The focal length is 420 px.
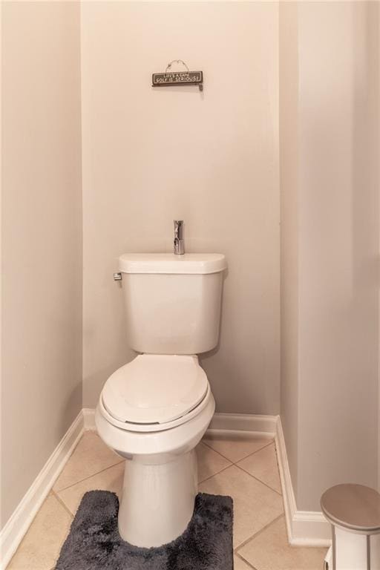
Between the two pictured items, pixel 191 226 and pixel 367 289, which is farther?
pixel 191 226

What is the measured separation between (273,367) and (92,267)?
0.90 meters

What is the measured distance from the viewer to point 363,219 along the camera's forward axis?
3.68 feet

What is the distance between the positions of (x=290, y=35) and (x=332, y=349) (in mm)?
976

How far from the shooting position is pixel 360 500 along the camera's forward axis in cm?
94

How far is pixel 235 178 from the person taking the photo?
1760 mm

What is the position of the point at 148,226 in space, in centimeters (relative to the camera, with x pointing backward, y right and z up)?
(-182, -18, 25)

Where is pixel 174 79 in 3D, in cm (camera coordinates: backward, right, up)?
(-171, -7, 84)

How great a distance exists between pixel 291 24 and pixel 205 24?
0.56 m

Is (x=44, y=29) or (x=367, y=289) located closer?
(x=367, y=289)

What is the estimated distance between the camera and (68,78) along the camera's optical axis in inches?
65.9

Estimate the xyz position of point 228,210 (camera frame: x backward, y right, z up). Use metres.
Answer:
(-1.78, 0.16, 0.32)

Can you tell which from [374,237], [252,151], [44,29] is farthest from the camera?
[252,151]

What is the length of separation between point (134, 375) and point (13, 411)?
38cm

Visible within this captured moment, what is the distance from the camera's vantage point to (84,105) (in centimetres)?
181

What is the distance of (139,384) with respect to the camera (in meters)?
1.29

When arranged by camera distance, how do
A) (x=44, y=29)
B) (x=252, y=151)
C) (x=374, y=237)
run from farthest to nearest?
(x=252, y=151) → (x=44, y=29) → (x=374, y=237)

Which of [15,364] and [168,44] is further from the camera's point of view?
[168,44]

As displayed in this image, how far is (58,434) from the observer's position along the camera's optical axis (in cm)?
162

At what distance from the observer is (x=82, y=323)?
6.15 ft

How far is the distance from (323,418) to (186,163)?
1.14 metres

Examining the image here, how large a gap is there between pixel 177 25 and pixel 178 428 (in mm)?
1584

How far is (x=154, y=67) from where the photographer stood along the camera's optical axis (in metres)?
1.76
